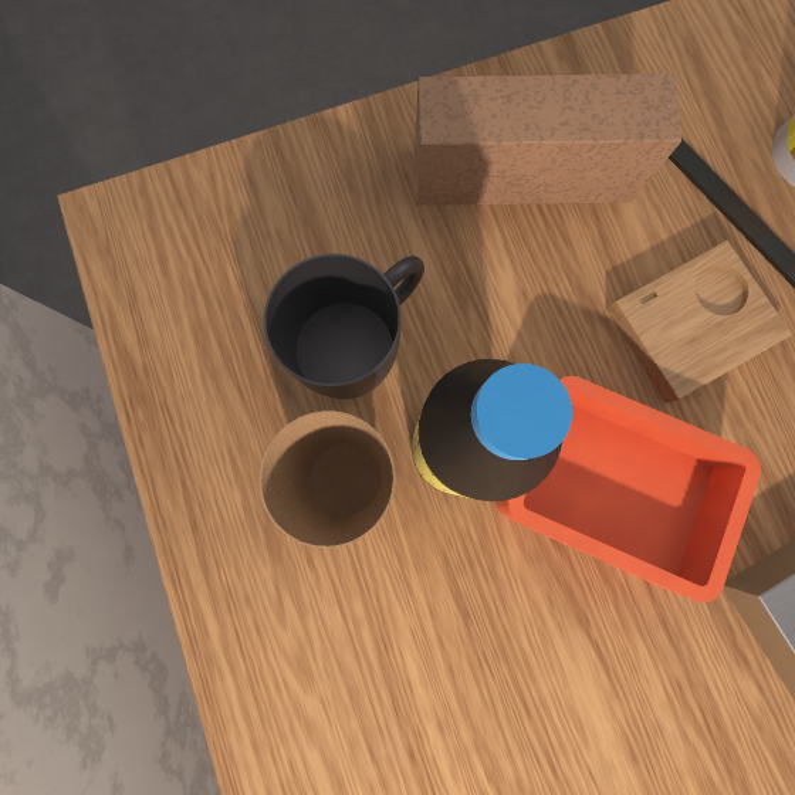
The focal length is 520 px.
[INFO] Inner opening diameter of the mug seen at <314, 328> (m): 0.074
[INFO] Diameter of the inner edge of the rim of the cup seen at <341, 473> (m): 0.064
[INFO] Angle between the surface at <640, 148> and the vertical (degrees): 1
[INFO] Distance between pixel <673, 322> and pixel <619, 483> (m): 0.113
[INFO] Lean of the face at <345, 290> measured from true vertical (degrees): 5
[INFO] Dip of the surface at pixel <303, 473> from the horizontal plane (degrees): 82
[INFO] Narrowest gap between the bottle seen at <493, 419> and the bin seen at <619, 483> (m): 0.006
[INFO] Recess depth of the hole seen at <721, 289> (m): 0.006
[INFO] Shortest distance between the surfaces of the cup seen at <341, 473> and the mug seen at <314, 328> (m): 0.018
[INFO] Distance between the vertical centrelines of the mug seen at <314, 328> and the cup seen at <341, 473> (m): 0.088
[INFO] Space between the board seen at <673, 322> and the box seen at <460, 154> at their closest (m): 0.059
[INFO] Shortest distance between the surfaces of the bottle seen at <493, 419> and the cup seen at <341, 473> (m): 0.013
